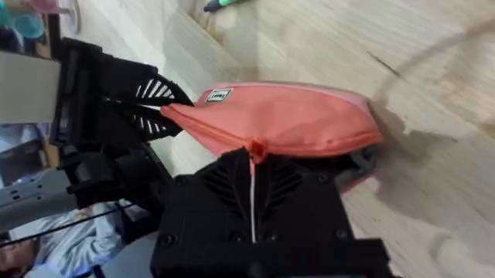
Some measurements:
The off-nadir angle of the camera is 49°.
